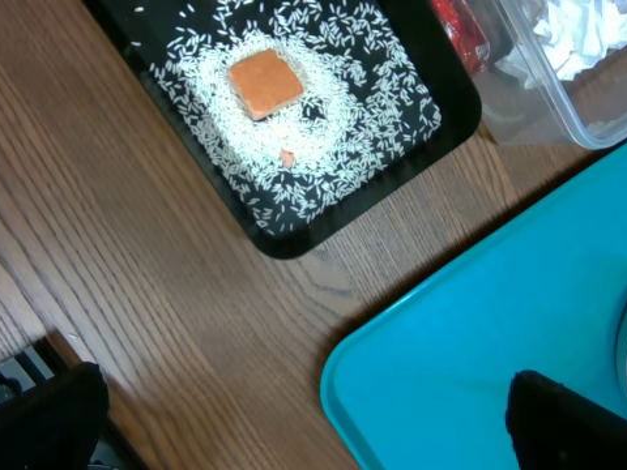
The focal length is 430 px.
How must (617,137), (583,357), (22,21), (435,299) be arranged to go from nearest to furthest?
(617,137) → (22,21) → (435,299) → (583,357)

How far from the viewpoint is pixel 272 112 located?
306 mm

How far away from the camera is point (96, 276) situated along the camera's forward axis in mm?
299

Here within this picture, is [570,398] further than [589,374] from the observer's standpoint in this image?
No

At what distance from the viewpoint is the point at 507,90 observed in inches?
11.62

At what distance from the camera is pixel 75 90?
28.4 centimetres

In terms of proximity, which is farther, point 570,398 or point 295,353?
point 295,353

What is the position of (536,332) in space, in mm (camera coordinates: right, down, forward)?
(194, 85, 369)

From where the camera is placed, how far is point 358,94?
31.6 cm

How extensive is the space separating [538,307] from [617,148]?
6.03 inches

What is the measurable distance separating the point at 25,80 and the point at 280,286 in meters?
0.224

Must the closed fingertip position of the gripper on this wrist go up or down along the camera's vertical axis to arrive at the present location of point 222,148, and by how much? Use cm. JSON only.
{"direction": "up", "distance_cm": 9.6}

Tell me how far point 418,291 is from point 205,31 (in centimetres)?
24.8

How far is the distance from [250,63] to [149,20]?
0.249ft

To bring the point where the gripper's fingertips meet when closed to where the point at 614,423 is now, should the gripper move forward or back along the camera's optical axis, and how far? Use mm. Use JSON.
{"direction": "back", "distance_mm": 27}

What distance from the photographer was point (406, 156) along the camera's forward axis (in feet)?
1.079

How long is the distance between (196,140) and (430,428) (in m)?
0.301

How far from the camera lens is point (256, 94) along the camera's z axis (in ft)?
0.922

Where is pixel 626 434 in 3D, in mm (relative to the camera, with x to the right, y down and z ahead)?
(48, 31, 65)

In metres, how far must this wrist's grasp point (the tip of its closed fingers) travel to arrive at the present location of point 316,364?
0.251

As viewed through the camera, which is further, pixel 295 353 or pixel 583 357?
pixel 583 357

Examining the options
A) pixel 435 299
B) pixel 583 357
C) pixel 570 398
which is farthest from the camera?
pixel 583 357

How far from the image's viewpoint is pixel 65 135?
0.938 ft

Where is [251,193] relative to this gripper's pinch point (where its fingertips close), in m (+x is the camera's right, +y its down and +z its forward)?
(-0.043, -0.064, 0.215)

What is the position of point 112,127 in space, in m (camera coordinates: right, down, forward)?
(-0.139, -0.075, 0.291)

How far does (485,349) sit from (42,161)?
1.215ft

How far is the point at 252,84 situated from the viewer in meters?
0.280
